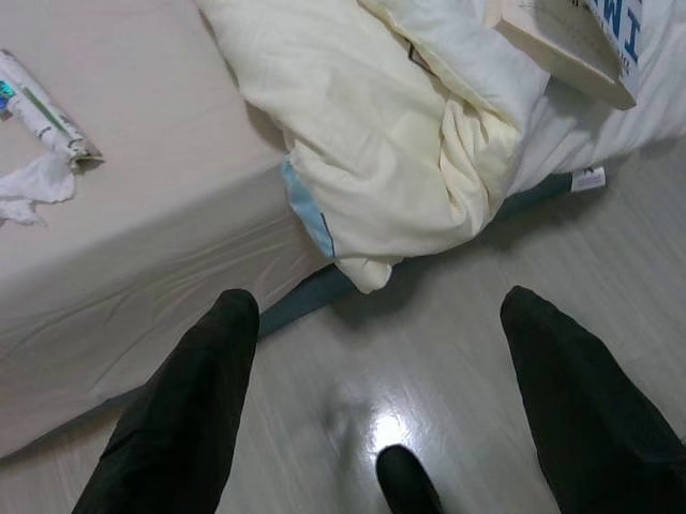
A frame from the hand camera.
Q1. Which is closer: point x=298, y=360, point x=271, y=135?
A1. Point x=271, y=135.

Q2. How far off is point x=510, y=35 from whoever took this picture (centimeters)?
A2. 29.8 centimeters.

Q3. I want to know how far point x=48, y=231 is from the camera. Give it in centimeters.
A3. 28.1 centimeters.

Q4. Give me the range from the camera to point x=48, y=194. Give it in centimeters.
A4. 28.3 centimeters.

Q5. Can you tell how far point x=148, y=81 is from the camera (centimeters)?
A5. 27.0 centimeters.

